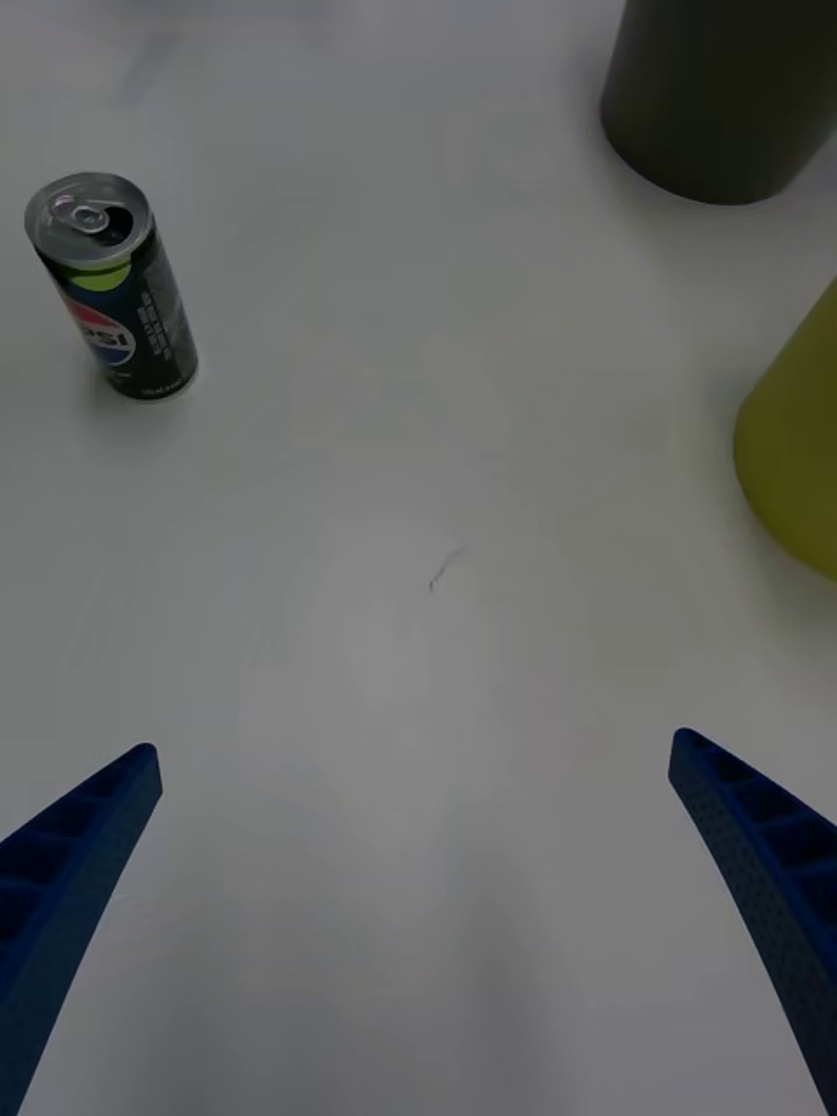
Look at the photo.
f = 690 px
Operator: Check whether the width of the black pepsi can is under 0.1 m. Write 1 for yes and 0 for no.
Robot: 1
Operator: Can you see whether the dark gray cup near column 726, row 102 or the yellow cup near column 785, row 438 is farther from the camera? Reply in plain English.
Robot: Of the dark gray cup near column 726, row 102 and the yellow cup near column 785, row 438, the more distant from the viewpoint is the dark gray cup.
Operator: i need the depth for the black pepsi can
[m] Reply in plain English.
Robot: The black pepsi can is at a depth of 0.285 m.
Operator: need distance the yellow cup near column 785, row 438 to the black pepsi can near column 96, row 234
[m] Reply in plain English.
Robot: The distance of the yellow cup near column 785, row 438 from the black pepsi can near column 96, row 234 is about 0.342 m.
